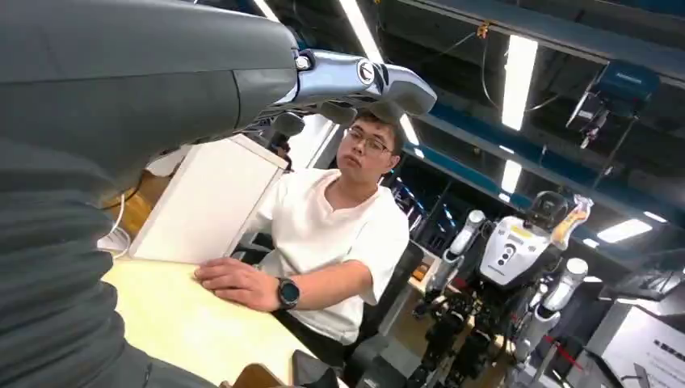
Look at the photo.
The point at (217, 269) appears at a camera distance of 595 mm.
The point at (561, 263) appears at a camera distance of 1741 mm.
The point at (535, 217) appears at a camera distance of 1887 mm.
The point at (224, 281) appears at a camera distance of 582 mm.
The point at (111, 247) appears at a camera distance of 522 mm.
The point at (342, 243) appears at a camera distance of 876 mm.
